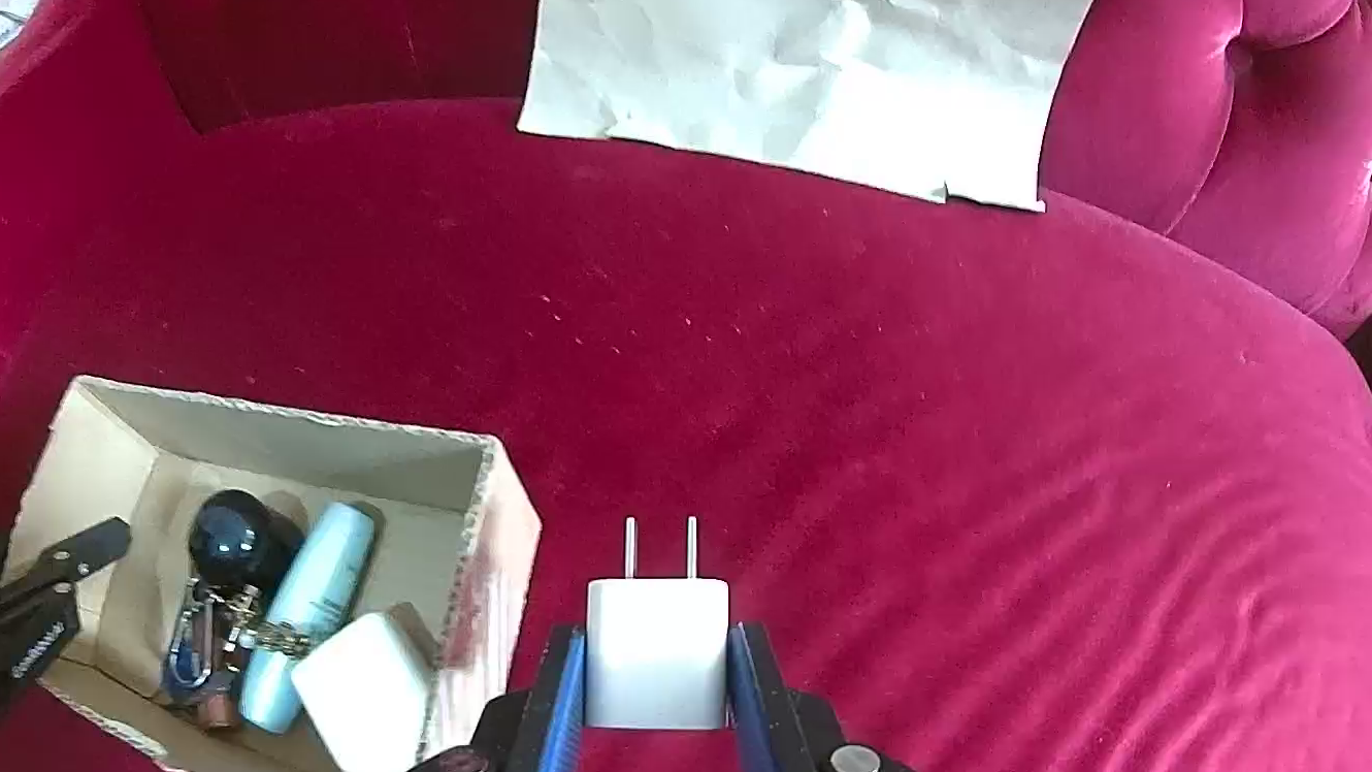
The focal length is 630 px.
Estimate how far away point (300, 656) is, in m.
0.181
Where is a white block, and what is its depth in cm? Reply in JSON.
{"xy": [367, 708], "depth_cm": 17.1}
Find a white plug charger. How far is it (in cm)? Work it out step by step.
Pixel: (658, 651)
Edges: (586, 622), (730, 625)
Size in pixels = √((730 - 586)² + (625 - 622)²) = 144 px
True size ≈ 2.7 cm
Depth = focal length × true size / size in pixels = 630 × 2.7 / 144 = 11.8 cm
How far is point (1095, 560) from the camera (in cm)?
22.4
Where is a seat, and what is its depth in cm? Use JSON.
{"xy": [981, 435], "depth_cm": 24.5}
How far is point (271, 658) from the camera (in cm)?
17.9
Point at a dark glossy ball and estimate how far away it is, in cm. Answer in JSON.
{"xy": [230, 545], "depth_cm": 18.8}
